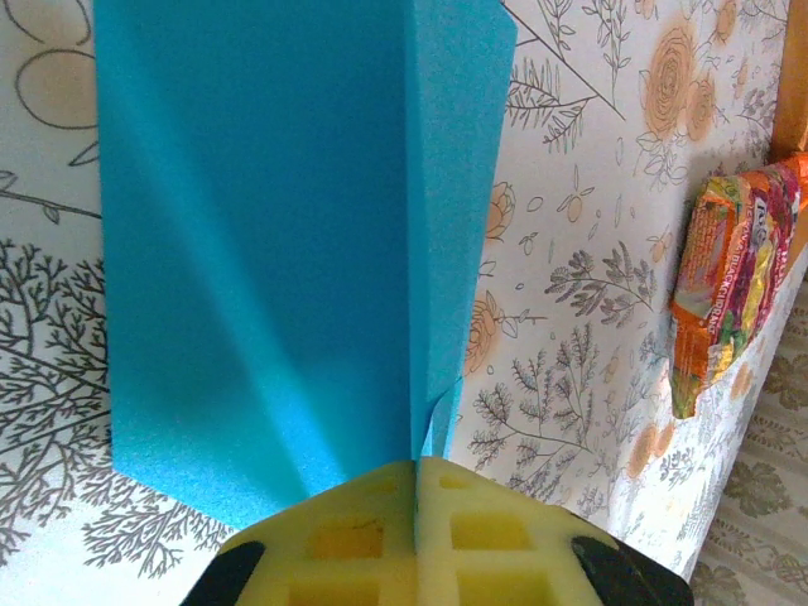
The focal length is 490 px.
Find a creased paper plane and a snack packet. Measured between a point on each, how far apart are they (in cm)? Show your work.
Creased paper plane: pixel (291, 253), depth ≈ 10.1 cm
Snack packet: pixel (720, 291), depth ≈ 24.9 cm
Gap in the image plane ≈ 18.3 cm
Depth gap = 24.9 − 10.1 = 14.8 cm
Total distance = √(gap in the image plane² + depth gap²) = √(18.3² + 14.8²) = 23.5 cm
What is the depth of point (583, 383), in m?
0.22
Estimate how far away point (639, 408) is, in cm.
28.5
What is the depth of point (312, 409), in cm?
11.5
